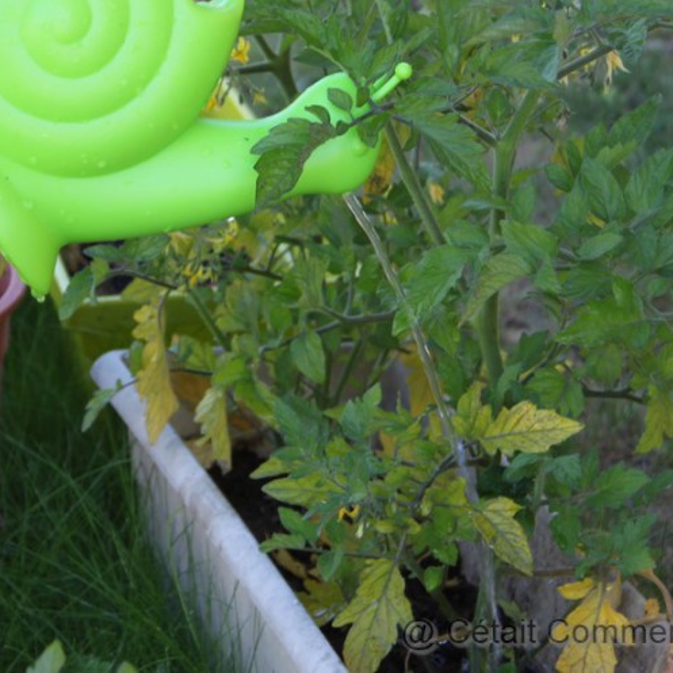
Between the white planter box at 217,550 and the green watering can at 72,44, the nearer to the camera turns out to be the green watering can.
